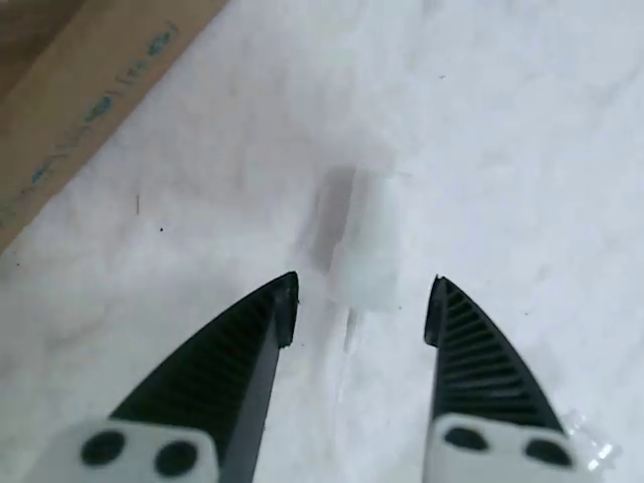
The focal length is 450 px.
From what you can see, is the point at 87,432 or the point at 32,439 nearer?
the point at 87,432

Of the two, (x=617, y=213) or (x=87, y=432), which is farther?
(x=617, y=213)

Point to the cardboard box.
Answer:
(61, 61)

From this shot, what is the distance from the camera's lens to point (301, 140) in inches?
6.48

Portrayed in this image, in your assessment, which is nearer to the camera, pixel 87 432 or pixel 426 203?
pixel 87 432

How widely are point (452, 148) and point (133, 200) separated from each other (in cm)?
11.8

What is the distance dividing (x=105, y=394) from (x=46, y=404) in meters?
0.022

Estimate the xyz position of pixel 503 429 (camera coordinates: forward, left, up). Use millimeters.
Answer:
(78, -30, -32)

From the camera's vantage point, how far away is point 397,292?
0.578ft

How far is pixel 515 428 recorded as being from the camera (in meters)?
0.079

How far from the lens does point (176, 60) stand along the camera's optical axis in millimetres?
156

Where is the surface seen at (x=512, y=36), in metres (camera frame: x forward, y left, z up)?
(0.165, -0.066, 0.074)

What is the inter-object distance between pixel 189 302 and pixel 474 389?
0.115 meters

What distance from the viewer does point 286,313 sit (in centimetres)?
12.8

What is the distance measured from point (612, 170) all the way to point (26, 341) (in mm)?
232

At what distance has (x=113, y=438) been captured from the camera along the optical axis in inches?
2.91

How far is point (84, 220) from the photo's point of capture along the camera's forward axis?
6.47 inches

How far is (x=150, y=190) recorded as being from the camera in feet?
0.538
